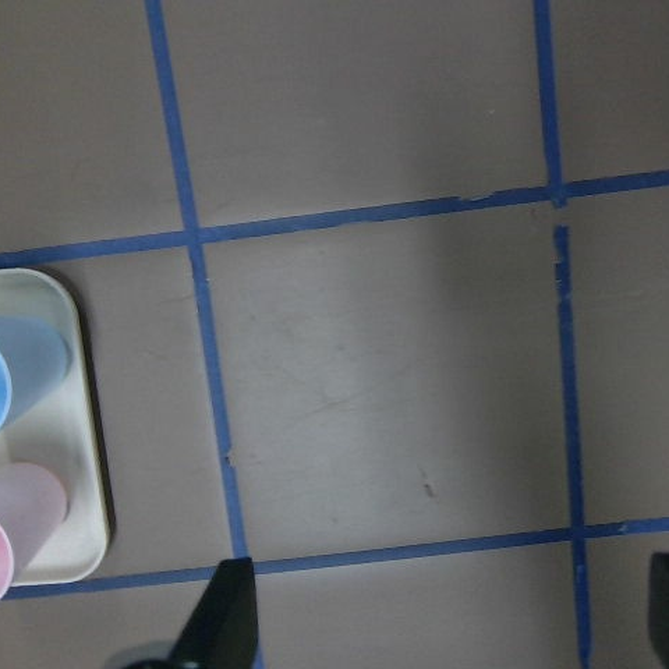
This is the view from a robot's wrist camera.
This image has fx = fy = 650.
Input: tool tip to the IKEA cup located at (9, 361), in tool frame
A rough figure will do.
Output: left: 23 cm, up: 2 cm, forward: 20 cm
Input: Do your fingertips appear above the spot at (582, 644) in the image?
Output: yes
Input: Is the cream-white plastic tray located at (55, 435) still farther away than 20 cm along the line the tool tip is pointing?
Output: yes
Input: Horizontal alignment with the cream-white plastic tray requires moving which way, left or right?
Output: left
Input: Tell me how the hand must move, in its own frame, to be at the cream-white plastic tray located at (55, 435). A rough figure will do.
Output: left: 25 cm, down: 4 cm, forward: 28 cm
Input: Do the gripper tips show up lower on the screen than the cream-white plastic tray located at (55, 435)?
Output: yes
